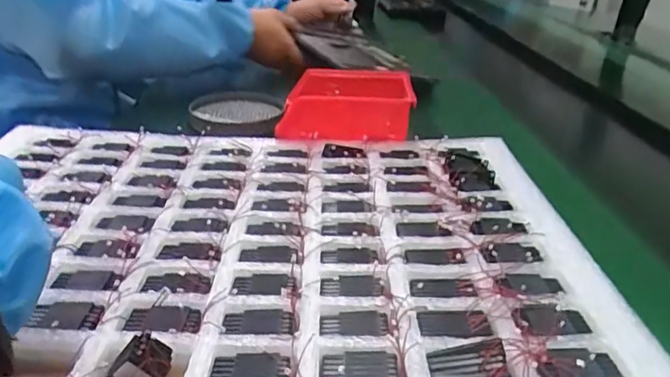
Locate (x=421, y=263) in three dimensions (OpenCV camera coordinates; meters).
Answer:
(0.058, 0.049, 0.359)

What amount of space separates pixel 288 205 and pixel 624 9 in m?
1.179

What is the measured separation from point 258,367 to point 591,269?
0.724 ft

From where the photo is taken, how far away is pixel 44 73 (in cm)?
71.7

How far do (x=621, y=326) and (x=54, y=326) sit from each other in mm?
305

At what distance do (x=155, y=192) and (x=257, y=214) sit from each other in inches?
3.88

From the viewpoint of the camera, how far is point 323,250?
0.378m

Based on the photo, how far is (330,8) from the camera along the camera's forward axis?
1559mm

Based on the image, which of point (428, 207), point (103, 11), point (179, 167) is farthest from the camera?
point (103, 11)

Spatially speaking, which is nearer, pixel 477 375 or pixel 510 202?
pixel 477 375

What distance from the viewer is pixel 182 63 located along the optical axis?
0.844 m

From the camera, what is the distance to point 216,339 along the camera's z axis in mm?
285

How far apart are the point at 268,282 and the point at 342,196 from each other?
135mm

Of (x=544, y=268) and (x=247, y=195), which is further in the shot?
(x=247, y=195)

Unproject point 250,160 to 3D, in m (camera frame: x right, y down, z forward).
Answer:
(-0.079, -0.027, 0.509)

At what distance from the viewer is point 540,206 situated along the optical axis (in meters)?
0.427

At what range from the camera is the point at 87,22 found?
669 millimetres

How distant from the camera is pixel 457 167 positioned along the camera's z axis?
1.636 ft

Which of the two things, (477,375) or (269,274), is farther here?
(269,274)

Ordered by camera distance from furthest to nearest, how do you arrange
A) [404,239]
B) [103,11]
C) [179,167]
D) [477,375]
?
1. [103,11]
2. [179,167]
3. [404,239]
4. [477,375]

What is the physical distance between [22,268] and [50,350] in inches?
3.20

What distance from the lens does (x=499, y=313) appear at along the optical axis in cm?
30.7

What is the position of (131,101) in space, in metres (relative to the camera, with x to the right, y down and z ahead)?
(-0.321, -0.137, 0.856)
